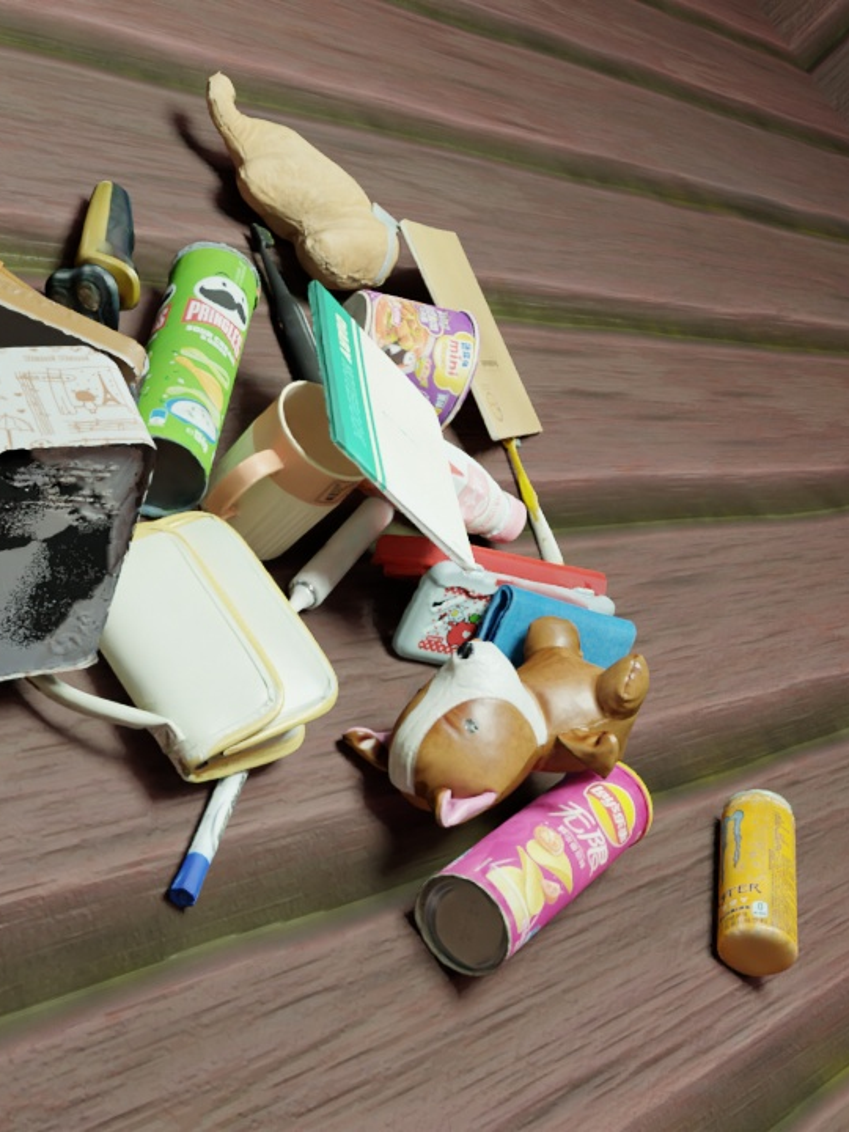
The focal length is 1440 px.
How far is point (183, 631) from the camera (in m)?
0.834
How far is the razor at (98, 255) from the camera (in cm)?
106.7
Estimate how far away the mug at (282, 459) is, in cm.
99.0
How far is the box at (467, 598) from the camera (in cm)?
110.8
